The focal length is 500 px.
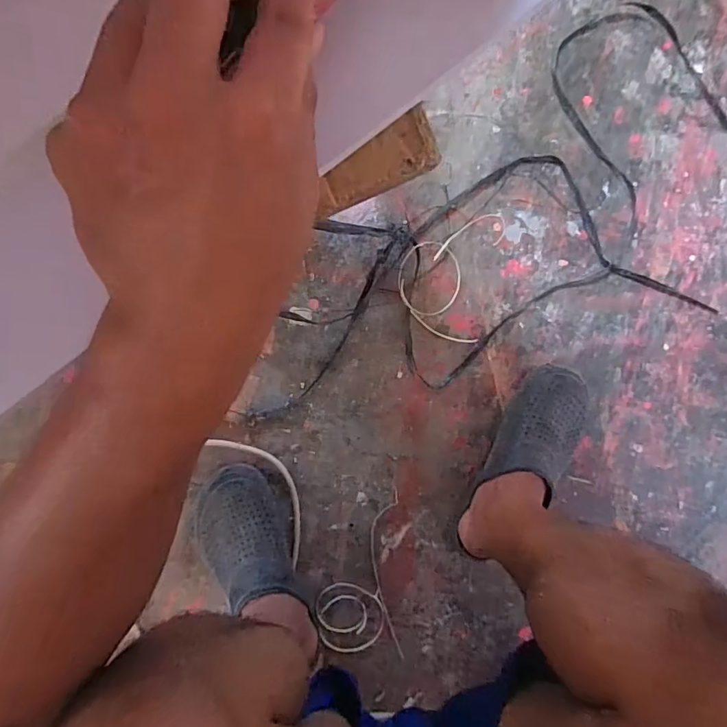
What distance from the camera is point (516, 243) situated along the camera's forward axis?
2.144 feet

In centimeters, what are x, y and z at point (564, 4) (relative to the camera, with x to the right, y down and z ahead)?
(25.4, -45.3, 62.8)

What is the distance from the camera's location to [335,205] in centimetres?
24.8

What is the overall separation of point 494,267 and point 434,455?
259mm

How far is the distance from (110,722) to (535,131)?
0.709 m

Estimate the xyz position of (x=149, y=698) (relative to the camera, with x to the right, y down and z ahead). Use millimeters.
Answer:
(-100, 156, 232)

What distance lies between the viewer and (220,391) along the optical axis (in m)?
0.206

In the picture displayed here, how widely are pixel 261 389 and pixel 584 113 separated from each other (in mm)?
548

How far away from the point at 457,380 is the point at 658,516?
350 mm

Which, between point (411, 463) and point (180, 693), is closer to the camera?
point (180, 693)

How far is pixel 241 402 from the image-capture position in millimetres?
625

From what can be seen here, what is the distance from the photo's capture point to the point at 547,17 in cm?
62.9

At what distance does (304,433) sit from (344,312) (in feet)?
0.534

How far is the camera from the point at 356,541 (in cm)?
65.6

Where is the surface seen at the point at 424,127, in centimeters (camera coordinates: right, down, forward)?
(3.0, -11.8, 25.0)

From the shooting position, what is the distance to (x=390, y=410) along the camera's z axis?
652mm

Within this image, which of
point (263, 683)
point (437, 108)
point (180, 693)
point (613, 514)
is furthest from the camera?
point (613, 514)

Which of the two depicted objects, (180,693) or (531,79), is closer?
(180,693)

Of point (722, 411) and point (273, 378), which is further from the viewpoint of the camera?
point (722, 411)

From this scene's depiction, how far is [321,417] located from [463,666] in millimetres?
403

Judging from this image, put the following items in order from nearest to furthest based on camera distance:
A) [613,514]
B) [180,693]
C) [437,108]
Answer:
[180,693], [437,108], [613,514]

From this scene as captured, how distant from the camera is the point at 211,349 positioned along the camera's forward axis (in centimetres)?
18.9

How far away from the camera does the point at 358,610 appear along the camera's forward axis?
2.157 feet
